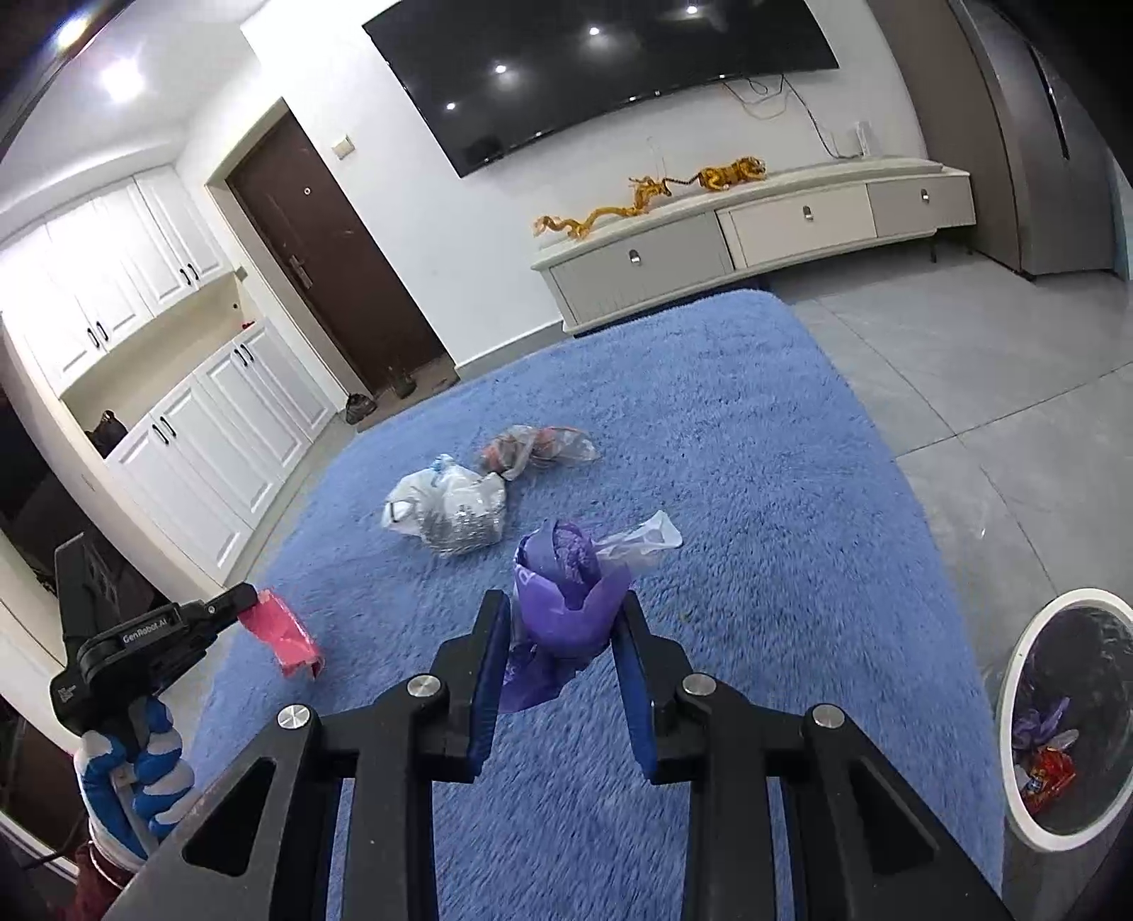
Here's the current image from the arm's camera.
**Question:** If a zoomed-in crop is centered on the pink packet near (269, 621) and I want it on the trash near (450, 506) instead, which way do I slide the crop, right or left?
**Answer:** right

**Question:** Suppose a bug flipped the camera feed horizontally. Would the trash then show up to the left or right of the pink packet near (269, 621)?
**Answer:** left

